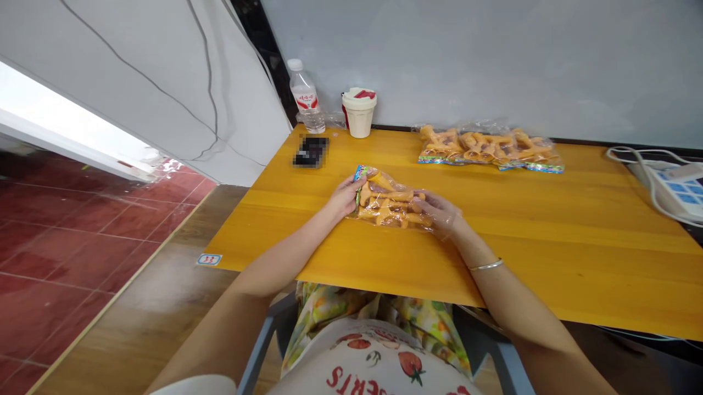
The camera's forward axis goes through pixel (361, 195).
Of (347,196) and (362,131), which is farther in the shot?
(362,131)

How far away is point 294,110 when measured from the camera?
1.887ft

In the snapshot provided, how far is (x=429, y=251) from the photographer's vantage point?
0.33 meters

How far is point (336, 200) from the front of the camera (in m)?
0.34

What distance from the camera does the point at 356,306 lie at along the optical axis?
454 millimetres

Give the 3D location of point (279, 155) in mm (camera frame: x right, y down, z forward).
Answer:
(-238, -155, 503)

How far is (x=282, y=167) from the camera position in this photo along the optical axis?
465mm

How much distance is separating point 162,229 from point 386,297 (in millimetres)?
1747

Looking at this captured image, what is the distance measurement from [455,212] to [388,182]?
153mm

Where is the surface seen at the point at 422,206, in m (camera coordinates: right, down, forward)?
(0.119, 0.027, 0.338)

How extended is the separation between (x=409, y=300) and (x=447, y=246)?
11.36 inches

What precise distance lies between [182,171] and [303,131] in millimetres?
1794

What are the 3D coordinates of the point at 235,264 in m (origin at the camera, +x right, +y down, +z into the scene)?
(-0.257, 0.182, 0.352)

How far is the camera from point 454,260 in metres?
0.33

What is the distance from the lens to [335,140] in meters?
0.55

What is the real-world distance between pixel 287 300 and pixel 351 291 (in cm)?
23.3

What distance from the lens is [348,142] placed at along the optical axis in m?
0.55

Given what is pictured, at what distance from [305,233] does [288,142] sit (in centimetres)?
40.4

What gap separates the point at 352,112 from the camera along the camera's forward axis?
1.505ft
